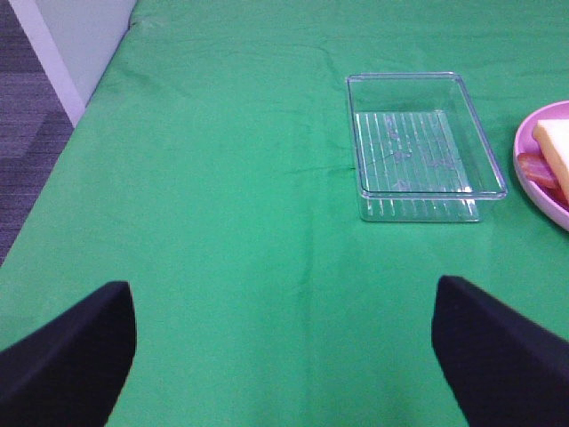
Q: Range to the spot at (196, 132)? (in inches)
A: Roughly 20.9 in.
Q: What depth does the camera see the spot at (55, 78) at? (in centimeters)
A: Approximately 54.9 cm.
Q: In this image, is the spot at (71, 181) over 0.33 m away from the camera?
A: yes
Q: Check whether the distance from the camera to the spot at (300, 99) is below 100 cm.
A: yes
